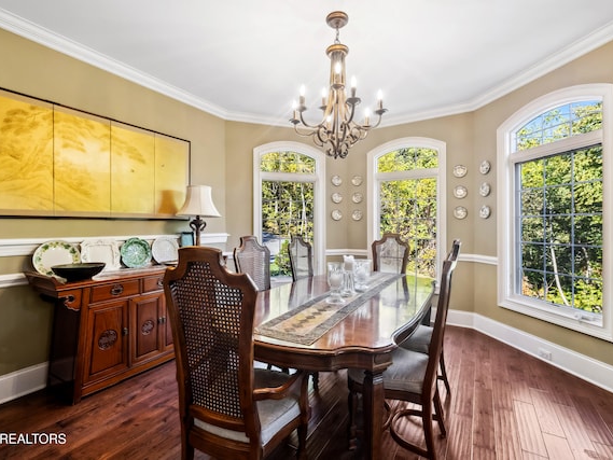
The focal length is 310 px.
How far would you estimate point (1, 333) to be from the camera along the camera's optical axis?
240cm

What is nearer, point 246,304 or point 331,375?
point 246,304

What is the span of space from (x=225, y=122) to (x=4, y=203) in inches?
105

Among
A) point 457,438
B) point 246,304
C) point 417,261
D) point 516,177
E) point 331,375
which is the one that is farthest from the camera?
point 417,261

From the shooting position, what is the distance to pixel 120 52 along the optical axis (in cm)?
290

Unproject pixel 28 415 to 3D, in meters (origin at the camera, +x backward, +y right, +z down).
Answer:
(-2.23, -1.98, 1.32)

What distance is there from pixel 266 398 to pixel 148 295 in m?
2.03

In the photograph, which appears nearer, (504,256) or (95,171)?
(95,171)

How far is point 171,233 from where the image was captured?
11.9 feet

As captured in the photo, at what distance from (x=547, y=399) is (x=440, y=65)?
3109 millimetres

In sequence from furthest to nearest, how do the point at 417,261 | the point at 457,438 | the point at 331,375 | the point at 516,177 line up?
the point at 417,261
the point at 516,177
the point at 331,375
the point at 457,438

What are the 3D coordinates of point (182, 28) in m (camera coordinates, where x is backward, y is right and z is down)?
(-2.54, -1.01, -1.65)

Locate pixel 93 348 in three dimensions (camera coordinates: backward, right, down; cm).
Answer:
(-245, -167, 93)

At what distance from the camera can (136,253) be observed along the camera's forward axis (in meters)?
3.19

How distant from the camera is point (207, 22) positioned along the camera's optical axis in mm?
2452

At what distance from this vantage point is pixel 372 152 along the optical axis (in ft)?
15.7

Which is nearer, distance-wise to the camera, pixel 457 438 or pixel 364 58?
pixel 457 438

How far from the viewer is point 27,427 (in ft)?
6.88

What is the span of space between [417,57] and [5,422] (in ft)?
14.4

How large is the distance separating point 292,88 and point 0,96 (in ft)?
8.41

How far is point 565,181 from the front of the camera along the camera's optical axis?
2977 millimetres

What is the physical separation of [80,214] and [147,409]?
5.84ft

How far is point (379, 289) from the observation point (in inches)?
101
